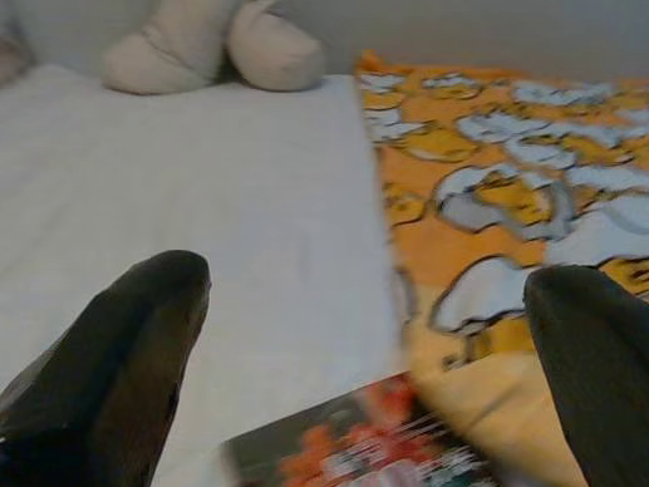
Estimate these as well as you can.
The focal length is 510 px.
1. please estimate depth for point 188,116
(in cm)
87.9 cm.
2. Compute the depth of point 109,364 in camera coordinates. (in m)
0.063 m.
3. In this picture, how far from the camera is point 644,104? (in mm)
955 mm.
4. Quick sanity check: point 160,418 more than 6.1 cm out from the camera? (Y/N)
Y.
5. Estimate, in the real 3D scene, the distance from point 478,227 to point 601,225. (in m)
0.138 m.
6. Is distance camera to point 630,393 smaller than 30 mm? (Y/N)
N.
